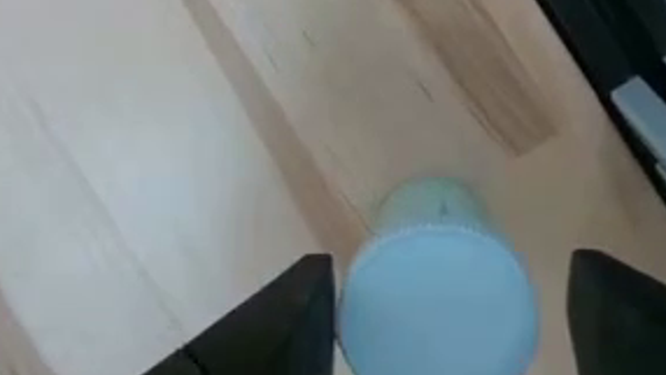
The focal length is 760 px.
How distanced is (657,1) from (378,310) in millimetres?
91

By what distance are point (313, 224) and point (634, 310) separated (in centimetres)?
8.6

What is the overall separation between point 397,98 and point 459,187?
22mm

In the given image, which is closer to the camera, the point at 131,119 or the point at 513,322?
the point at 513,322

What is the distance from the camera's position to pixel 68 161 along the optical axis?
164 mm

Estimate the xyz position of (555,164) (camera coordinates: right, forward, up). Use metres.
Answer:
(0.045, 0.151, 0.005)

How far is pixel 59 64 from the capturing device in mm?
161

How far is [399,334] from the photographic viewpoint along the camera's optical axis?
0.310 feet

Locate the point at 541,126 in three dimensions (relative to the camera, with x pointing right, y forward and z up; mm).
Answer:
(42, 150, 12)

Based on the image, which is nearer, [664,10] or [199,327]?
[664,10]

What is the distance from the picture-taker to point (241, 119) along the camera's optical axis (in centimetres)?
15.8

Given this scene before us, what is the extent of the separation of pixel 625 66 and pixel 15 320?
0.140 m

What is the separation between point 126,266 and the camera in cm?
16.6

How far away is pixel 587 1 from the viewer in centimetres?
14.4

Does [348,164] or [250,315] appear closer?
[250,315]

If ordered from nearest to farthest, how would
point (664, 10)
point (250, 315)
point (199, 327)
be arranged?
point (250, 315) < point (664, 10) < point (199, 327)

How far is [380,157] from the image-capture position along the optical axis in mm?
155

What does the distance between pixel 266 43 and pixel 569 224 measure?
2.84 inches

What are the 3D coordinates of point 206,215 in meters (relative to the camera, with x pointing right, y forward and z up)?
(-0.026, 0.162, -0.006)

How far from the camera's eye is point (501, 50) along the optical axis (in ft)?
0.488

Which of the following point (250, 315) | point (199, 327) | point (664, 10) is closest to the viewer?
point (250, 315)

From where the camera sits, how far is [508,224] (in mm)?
154

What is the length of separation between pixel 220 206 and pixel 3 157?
4.8 centimetres
